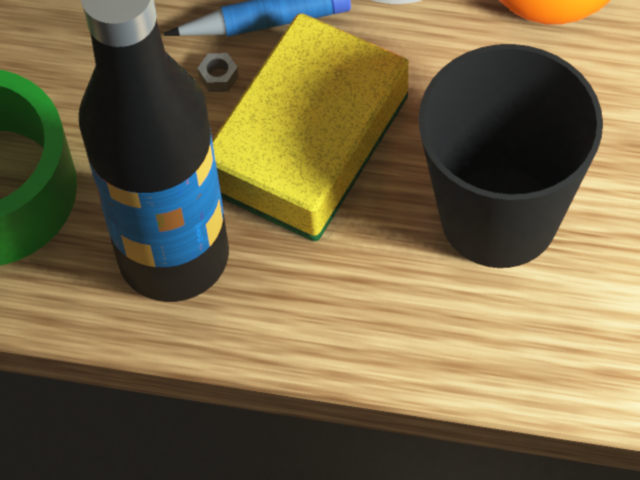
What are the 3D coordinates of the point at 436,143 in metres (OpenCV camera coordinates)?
(0.059, -0.049, 0.916)

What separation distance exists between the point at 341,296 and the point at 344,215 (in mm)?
49

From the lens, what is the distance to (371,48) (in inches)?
38.29

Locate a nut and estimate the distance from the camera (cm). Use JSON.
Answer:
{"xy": [214, 64], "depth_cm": 100.8}

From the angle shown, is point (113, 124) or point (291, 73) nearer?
point (113, 124)

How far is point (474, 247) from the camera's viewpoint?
3.043ft

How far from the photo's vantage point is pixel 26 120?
0.976 m

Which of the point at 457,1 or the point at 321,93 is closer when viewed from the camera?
the point at 321,93

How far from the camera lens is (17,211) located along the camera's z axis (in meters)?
0.920

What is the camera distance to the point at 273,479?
186.6 cm

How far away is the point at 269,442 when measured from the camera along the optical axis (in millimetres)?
1885

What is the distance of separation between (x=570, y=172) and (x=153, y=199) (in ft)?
0.726

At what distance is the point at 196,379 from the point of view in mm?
923

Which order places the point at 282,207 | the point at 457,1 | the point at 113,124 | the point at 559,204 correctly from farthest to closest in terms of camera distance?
1. the point at 457,1
2. the point at 282,207
3. the point at 559,204
4. the point at 113,124

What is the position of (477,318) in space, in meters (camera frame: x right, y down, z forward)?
(0.082, 0.041, 0.934)

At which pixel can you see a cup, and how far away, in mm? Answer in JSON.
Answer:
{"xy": [507, 148], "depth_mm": 959}

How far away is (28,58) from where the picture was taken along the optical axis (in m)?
1.020

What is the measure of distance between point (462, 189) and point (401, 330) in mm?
103

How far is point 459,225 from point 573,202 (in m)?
0.085
